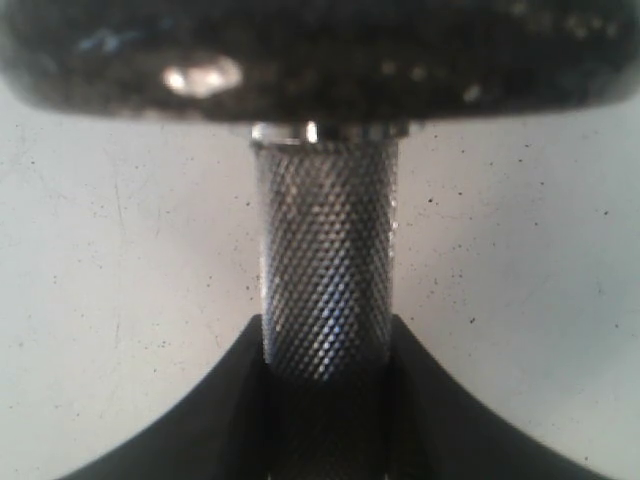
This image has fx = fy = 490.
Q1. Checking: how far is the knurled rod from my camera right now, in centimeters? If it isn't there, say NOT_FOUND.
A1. Depth: 8.2 centimetres.

